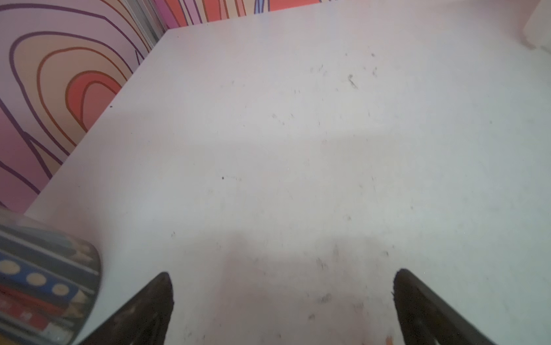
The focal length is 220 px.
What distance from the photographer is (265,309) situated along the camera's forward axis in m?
0.131

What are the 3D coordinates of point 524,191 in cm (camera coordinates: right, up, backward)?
(15.4, -1.1, -13.4)

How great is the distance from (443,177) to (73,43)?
459 millimetres

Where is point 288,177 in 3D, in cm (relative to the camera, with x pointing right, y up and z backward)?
(1.0, -0.3, -17.5)

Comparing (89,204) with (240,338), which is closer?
(240,338)

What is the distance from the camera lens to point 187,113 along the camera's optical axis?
249mm

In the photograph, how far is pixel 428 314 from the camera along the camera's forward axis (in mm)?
75

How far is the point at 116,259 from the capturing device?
16.9 centimetres

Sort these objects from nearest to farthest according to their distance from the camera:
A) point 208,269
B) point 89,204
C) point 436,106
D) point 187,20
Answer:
point 208,269 < point 436,106 < point 89,204 < point 187,20

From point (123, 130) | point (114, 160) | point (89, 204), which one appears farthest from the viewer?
point (123, 130)

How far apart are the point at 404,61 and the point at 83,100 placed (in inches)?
16.57

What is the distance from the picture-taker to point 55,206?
0.693 ft

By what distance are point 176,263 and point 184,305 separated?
26 mm

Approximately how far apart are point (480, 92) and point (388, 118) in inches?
3.16

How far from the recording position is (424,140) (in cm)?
16.8

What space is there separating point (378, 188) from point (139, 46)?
18.60 inches

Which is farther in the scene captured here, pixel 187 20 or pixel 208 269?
pixel 187 20

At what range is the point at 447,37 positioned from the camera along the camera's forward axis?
0.229 m

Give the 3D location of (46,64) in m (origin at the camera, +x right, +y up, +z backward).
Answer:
(-0.287, 0.127, -0.277)

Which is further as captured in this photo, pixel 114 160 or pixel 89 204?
pixel 114 160

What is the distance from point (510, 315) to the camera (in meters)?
0.107

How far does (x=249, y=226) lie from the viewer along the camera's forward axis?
16.0cm

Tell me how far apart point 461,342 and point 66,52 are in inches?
17.82
